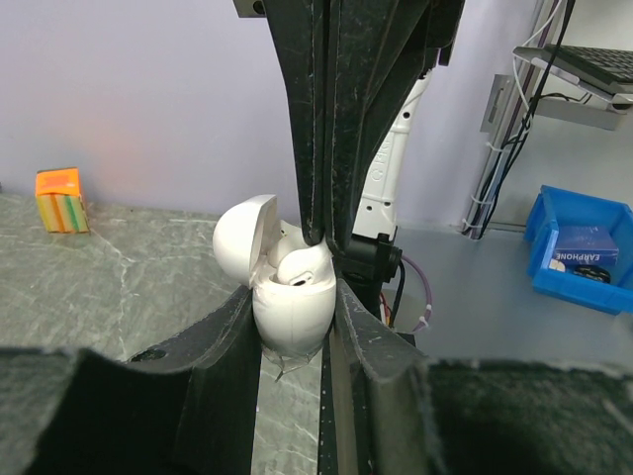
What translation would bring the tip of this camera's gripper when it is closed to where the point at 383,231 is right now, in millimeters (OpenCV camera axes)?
(87, -28, 314)

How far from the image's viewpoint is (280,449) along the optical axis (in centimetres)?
39.5

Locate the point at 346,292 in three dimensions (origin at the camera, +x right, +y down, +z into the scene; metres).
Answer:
(0.010, 0.016, 0.122)

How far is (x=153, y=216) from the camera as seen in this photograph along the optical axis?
0.761 metres

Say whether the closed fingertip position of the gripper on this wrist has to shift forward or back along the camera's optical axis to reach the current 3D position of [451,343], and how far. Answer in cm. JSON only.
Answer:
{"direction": "forward", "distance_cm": 38.7}

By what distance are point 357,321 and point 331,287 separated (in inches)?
0.55

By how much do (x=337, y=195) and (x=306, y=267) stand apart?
0.022 metres

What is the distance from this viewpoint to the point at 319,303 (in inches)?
4.11

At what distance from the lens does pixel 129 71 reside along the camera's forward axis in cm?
69.1

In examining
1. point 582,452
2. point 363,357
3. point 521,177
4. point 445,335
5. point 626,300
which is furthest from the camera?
point 521,177

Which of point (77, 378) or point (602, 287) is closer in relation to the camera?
point (77, 378)

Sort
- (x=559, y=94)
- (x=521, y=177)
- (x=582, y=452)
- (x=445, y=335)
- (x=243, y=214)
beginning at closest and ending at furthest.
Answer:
(x=582, y=452) → (x=243, y=214) → (x=445, y=335) → (x=559, y=94) → (x=521, y=177)

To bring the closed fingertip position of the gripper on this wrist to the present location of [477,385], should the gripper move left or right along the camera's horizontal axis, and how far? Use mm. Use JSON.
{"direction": "right", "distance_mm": 20}

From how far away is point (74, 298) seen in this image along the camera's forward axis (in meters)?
0.552

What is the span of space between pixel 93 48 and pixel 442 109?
2.067 ft

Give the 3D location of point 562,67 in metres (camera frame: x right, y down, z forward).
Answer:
(0.330, -0.230, 0.511)

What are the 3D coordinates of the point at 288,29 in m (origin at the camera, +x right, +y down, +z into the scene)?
(-0.006, -0.047, 0.086)

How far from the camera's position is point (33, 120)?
749 millimetres

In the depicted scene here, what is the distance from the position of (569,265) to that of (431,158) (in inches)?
12.44

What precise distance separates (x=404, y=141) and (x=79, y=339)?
46.8 cm

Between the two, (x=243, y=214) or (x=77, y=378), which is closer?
(x=77, y=378)

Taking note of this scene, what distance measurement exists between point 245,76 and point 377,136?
636 millimetres

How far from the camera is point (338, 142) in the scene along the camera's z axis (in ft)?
0.313

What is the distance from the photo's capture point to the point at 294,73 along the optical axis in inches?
3.54

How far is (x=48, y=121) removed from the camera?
29.46 inches

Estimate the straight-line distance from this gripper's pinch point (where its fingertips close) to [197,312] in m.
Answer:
0.442

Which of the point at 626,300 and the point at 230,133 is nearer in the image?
the point at 626,300
